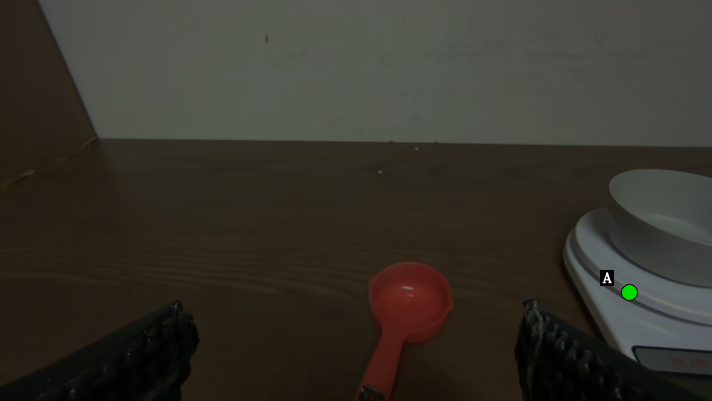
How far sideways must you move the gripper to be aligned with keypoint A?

It's 20.7 cm to the right.

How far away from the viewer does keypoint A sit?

The depth is 27.4 cm.

